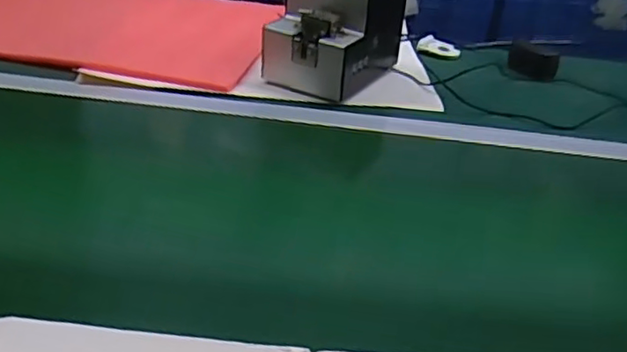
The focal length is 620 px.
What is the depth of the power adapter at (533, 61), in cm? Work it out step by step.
Endpoints: (508, 53), (558, 70)
Actual span ≈ 8.4 cm
Apparent span = √((558 − 508)² + (70 − 53)²) = 53 px
Depth = focal length × actual span / apparent span = 620 × 8.4 / 53 = 98.3 cm
